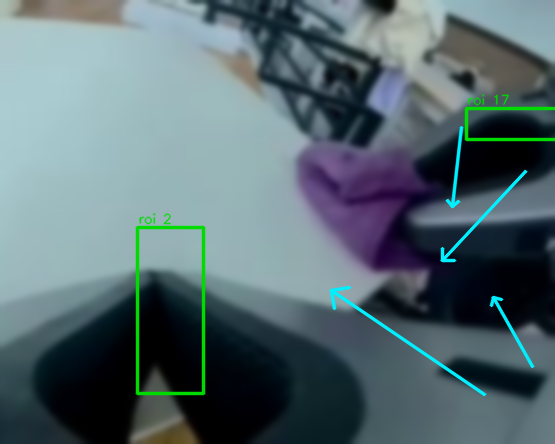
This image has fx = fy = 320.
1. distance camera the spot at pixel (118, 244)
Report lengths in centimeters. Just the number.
12.9
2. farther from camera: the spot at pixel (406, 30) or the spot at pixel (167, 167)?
spot at pixel (406, 30)
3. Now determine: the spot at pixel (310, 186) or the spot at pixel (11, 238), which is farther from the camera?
spot at pixel (310, 186)
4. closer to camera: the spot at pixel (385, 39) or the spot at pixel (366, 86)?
spot at pixel (385, 39)
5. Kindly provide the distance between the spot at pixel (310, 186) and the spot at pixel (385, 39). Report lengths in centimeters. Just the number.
96.1
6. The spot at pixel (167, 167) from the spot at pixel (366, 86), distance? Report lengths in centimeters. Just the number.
117.3
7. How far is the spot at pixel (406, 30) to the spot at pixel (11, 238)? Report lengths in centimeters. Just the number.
112.0
